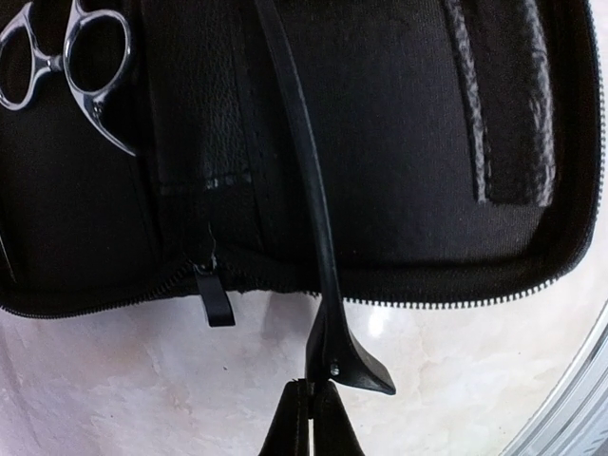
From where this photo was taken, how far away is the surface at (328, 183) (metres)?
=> Somewhere near 0.085 metres.
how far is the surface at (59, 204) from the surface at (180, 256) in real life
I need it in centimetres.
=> I get 4.5 centimetres.
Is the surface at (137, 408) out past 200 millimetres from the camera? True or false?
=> False
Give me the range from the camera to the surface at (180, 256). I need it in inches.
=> About 3.6 inches.
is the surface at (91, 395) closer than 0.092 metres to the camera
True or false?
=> False
